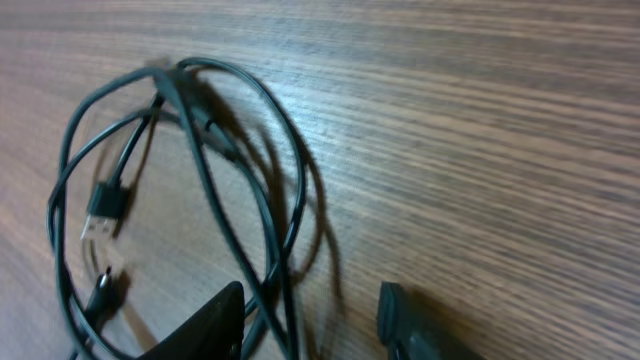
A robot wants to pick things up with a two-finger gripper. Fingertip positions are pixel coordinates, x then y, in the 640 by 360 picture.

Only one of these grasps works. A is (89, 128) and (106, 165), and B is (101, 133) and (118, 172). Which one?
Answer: A

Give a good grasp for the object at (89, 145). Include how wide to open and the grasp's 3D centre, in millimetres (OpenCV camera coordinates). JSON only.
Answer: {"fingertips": [[89, 130], [106, 162]], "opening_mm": 27, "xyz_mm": [-119, -18, 175]}

